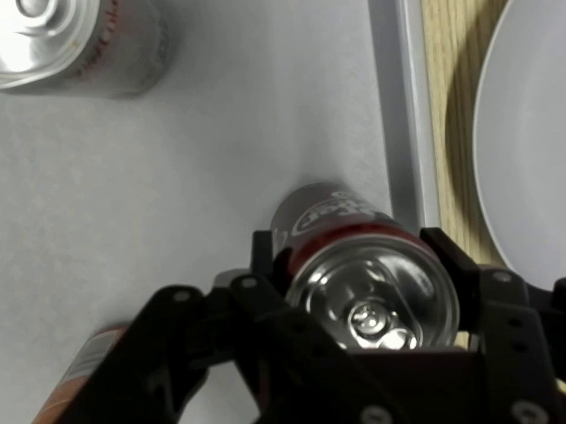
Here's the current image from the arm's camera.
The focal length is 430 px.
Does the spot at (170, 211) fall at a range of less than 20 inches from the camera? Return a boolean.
true
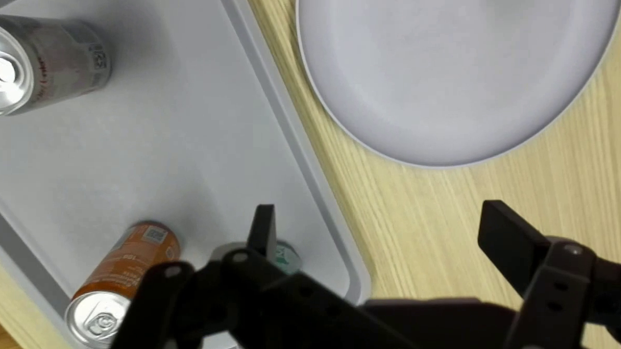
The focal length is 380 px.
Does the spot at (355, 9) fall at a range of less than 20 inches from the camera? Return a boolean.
true
